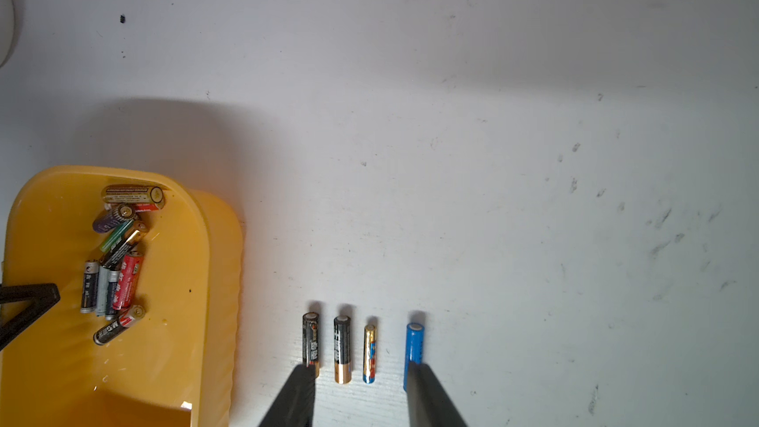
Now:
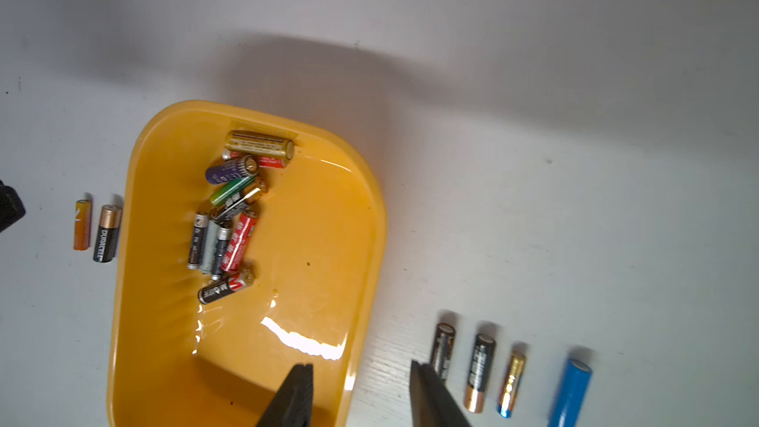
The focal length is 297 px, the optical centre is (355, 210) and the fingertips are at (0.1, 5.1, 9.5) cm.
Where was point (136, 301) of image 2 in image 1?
[25, 348]
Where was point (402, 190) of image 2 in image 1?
[261, 206]
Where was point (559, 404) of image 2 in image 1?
[406, 363]
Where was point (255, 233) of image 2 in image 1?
[142, 270]
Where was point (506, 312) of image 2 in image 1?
[357, 292]
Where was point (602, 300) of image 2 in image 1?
[425, 269]
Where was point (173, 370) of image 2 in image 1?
[73, 410]
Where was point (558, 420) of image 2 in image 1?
[405, 376]
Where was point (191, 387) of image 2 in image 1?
[93, 423]
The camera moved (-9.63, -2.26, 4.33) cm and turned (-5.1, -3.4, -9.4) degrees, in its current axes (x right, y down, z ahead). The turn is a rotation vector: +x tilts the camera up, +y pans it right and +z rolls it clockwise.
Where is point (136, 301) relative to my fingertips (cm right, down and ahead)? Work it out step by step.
In image 1: (25, 348)
Lens distortion: small
Without the rotation = (25, 348) rotated by (5.1, 3.4, 9.4) degrees = (56, 261)
Disparity in x = 56 - 136 = -80 px
Pixels from centre = 56 - 355 = -299 px
Depth = (focal length * move right - pixels from centre * move ahead) / disparity = (297 * (-9.63) - (-299) * 4.33) / (-80) = (-2860.11 - (-1294.67)) / (-80) = -1565.44 / (-80) = 19.6 cm
Right of the camera: about -14.5 cm
Down from the camera: about 5.6 cm
Offset = (right, down, depth) - fingertips = (-14.5, 5.6, 19.6) - (0.1, 5.1, 9.5) = (-14.6, 0.5, 10.1) cm
If I closed now, would that point be between the fingertips? no
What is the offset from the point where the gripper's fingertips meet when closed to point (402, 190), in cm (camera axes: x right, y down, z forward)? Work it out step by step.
In image 1: (261, 206)
Lens distortion: small
Without the rotation = (261, 206) rotated by (5.1, 3.4, 9.4) degrees = (283, 166)
Disparity in x = 283 - 402 = -119 px
Pixels from centre = 283 - 355 = -72 px
Depth = (focal length * move right - pixels from centre * move ahead) / disparity = (297 * (-9.63) - (-72) * 4.33) / (-119) = (-2860.11 - (-311.76)) / (-119) = -2548.35 / (-119) = 21.4 cm
Right of the camera = (x - centre x) * depth / focal length = (402 - 355) * 21.4 / 297 = 3.4 cm
Down from the camera = (y - centre y) * depth / focal length = (190 - 210) * 21.4 / 297 = -1.4 cm
Offset = (right, down, depth) - fingertips = (3.4, -1.4, 21.4) - (0.1, 5.1, 9.5) = (3.3, -6.5, 11.9) cm
If I closed now, would that point be between the fingertips? no
